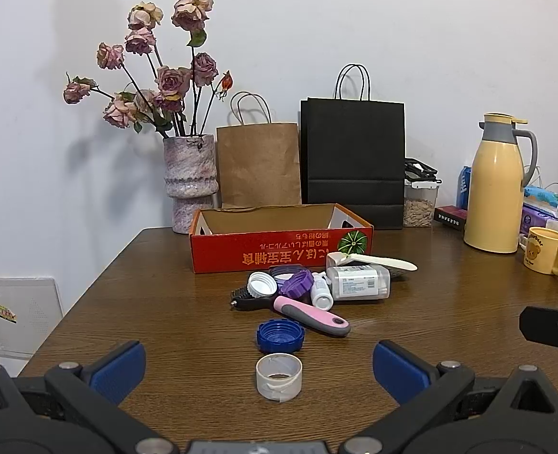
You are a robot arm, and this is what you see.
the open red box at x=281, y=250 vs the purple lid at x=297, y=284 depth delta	5.0 inches
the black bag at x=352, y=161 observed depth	33.4 inches
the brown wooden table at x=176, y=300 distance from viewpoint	20.0 inches
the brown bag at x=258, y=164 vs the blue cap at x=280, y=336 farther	the brown bag
